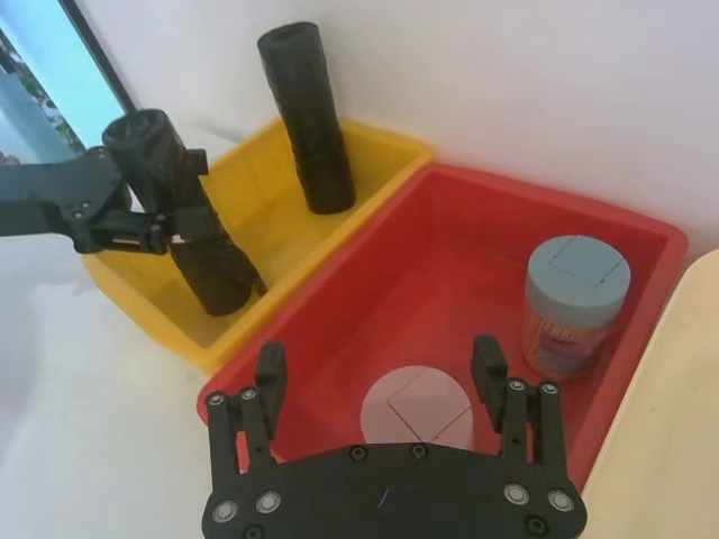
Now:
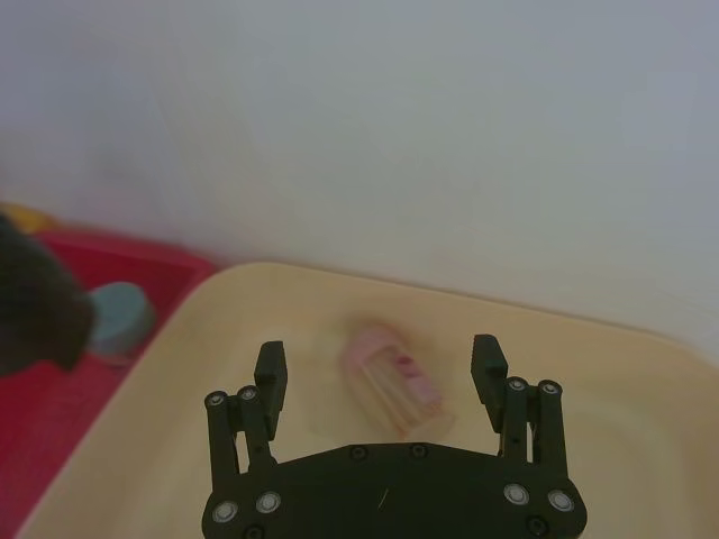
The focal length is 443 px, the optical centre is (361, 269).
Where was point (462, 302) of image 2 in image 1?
out of view
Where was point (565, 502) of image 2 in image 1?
on the gripper
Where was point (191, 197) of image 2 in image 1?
[686, 138]
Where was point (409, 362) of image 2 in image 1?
out of view
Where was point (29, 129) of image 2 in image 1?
[470, 42]
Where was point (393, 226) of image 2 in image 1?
out of view
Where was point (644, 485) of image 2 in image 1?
out of view
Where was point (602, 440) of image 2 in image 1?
out of view
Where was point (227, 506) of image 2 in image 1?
on the gripper
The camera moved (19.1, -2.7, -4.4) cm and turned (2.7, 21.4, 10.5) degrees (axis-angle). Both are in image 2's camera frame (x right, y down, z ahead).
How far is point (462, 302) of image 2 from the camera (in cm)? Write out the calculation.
In image 1: out of view, so can't triangulate
Estimated depth ≈ 28.7 cm
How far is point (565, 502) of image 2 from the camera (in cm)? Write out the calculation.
In image 1: it moves with the camera, so can't triangulate
Estimated depth ≈ 9.9 cm
